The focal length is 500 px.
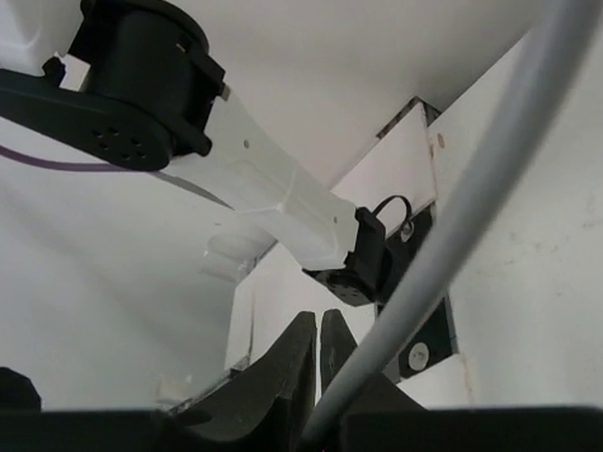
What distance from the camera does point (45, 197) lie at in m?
0.977

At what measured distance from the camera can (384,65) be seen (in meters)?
0.706

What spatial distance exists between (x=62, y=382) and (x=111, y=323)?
0.386 meters

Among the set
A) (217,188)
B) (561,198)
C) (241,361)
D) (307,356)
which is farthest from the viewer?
(241,361)

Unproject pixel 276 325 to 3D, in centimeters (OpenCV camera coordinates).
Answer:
(-4.4, 17.5, 87.5)

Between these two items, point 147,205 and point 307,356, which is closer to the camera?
point 307,356

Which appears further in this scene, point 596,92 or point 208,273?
point 208,273

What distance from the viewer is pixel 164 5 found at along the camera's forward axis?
325mm

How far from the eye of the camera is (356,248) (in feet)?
1.572

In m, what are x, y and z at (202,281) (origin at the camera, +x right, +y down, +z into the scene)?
(-0.227, 0.129, 1.173)

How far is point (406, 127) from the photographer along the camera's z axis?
727mm

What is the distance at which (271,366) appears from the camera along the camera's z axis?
0.319ft

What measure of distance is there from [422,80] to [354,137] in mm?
139

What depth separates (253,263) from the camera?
110.3 centimetres

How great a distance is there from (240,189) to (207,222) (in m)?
0.650

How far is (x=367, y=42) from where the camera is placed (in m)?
0.682

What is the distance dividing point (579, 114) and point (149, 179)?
2.347 ft

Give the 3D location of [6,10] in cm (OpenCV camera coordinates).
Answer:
(-14.5, -10.6, 26.3)

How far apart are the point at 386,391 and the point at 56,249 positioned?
3.758 feet

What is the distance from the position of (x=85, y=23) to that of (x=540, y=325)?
401 millimetres

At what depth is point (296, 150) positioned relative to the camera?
83.0 cm

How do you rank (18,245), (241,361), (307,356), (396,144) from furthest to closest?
(18,245), (241,361), (396,144), (307,356)

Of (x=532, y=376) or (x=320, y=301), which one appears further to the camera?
(x=320, y=301)
